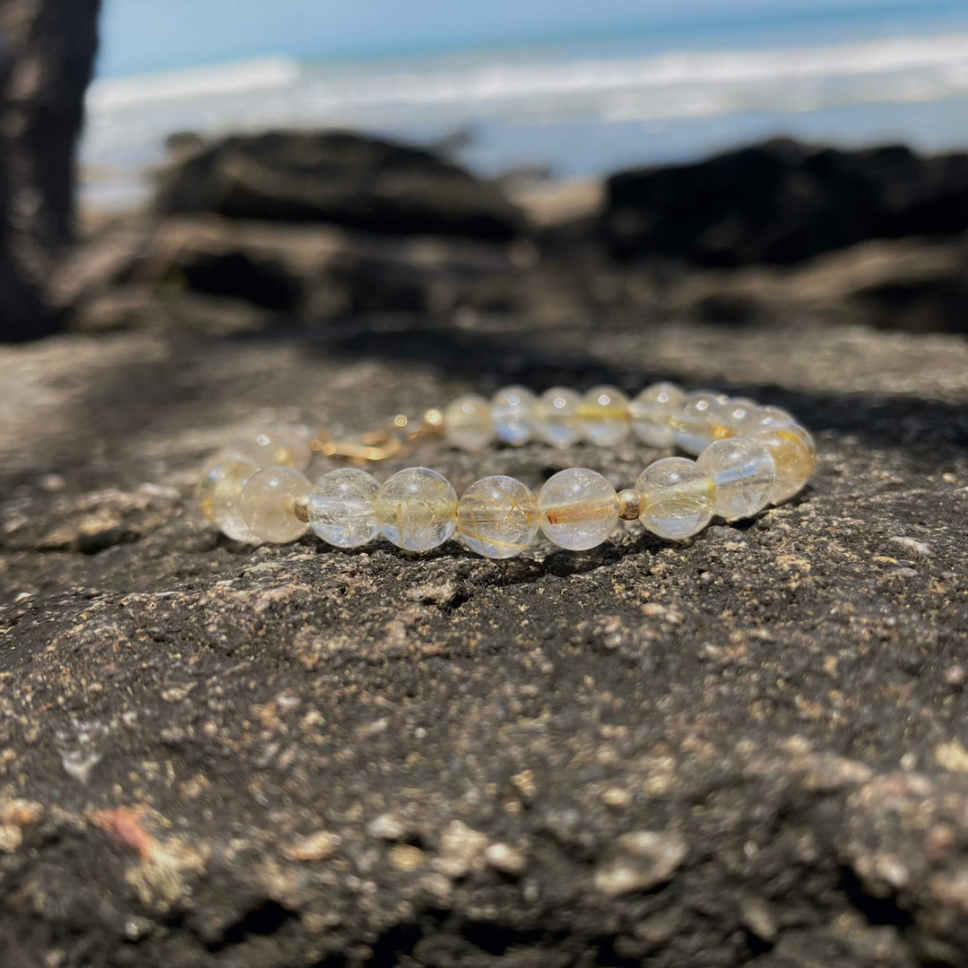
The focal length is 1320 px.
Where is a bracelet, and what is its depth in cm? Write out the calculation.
Location: (505, 505)
Edges: (200, 495), (814, 451)
Size in the image = sqrt((814 - 200)^2 + (495 - 451)^2) = 616 px
True size: about 6.2 cm
Depth = focal length * true size / size in the image = 1320 * 6.2 / 616 = 13.3 cm
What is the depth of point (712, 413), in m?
0.146
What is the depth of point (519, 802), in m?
0.105
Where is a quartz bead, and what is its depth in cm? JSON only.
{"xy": [229, 496], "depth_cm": 13.5}
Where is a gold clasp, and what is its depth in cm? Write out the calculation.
Location: (380, 440)
Edges: (316, 452), (440, 426)
Size in the image = sqrt((440 - 316)^2 + (452 - 426)^2) = 127 px
True size: about 1.5 cm
Depth = focal length * true size / size in the image = 1320 * 1.5 / 127 = 15.6 cm
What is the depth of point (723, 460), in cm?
13.1
